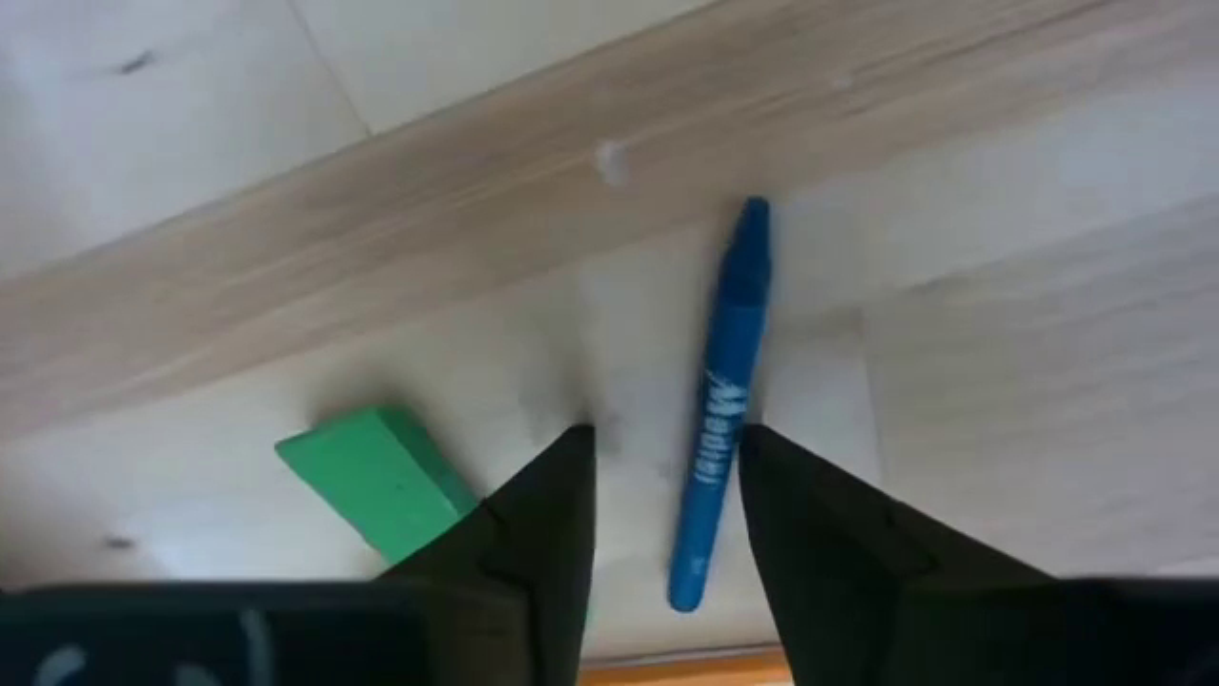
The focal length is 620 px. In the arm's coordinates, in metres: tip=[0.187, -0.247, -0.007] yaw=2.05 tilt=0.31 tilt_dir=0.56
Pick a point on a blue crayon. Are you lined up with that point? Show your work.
Blue crayon: at (720, 429)
Going straight down, the gripper lands at: (667, 427)
Gap right in the picture ≈ 0.007 m
Gap up in the picture ≈ 0.007 m
Picture right, in the arm's axes = (cos(yaw), sin(yaw)) = (cos(2.05), sin(2.05)) = (-0.461, 0.887)
Picture up, in the arm's axes = (-sin(yaw), cos(yaw)) = (-0.887, -0.461)
Move = gap right × picture right + gap up × picture up = 0.007 × (-0.461, 0.887) + 0.007 × (-0.887, -0.461) = (-0.009, 0.003) m
Goal = tip + move = (0.187, -0.247) + (-0.009, 0.003) = (0.178, -0.244) m
Distance to move = √((-0.009)² + 0.003²) = 0.009 m
Lined up (within 0.02 m)? 0.009 < 0.02, so yes
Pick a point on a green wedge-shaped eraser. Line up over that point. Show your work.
Green wedge-shaped eraser: at (381, 483)
Going straight down, the gripper lands at: (667, 427)
Gap right in the picture ≈ -0.051 m
Gap up in the picture ≈ -0.004 m
Picture right, in the arm's axes = (cos(yaw), sin(yaw)) = (cos(2.05), sin(2.05)) = (-0.461, 0.887)
Picture up, in the arm's axes = (-sin(yaw), cos(yaw)) = (-0.887, -0.461)
Move = gap right × picture right + gap up × picture up = -0.051 × (-0.461, 0.887) + (-0.004) × (-0.887, -0.461) = (0.027, -0.043) m
Goal = tip + move = (0.187, -0.247) + (0.027, -0.043) = (0.214, -0.290) m
Distance to move = √(0.027² + (-0.043)²) = 0.051 m
Lined up already (within 0.02 m)? 0.051 ≥ 0.02, so no
